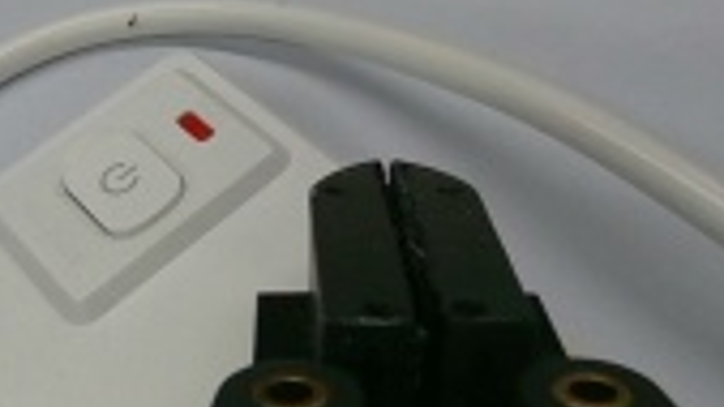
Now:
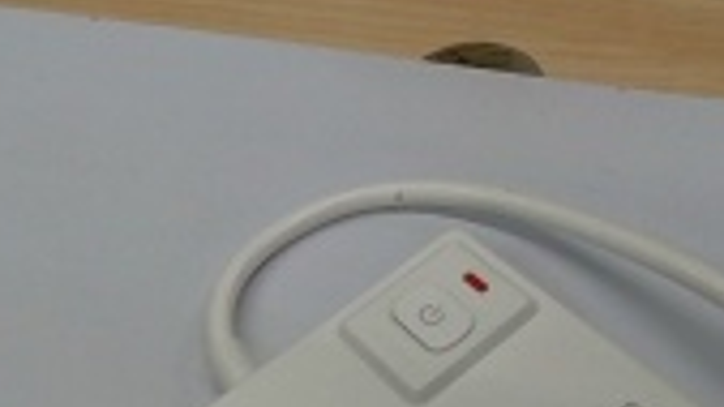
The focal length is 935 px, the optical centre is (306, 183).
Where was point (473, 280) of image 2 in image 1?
[192, 124]
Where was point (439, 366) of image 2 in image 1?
[121, 259]
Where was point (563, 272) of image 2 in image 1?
[360, 115]
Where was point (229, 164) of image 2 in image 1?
out of view
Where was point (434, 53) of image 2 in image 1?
out of view
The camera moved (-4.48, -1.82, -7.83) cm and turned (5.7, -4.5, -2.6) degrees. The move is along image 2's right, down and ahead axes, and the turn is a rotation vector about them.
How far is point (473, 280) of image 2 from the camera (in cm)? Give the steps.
Match in image 1: (192, 124)
Lens distortion: small
With the camera's turn undone = (192, 124) rotated by (-5.7, 4.5, 2.6) degrees = (267, 214)
Shift in x = 267 - 473 = -206 px
Pixels from centre = 267 - 306 = -39 px
Depth = (focal length * move right - pixels from centre * move ahead) / shift = (935 * (-4.48) - (-39) * (-7.83)) / (-206) = (-4188.8 - 305.37) / (-206) = -4494.17 / (-206) = 21.8 cm
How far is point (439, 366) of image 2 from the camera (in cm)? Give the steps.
Match in image 1: (121, 259)
Lens distortion: small
With the camera's turn undone = (121, 259) rotated by (-5.7, 4.5, 2.6) degrees = (189, 345)
Shift in x = 189 - 439 = -250 px
Pixels from centre = 189 - 306 = -117 px
Depth = (focal length * move right - pixels from centre * move ahead) / shift = (935 * (-4.48) - (-117) * (-7.83)) / (-250) = (-4188.8 - 916.11) / (-250) = -5104.91 / (-250) = 20.4 cm
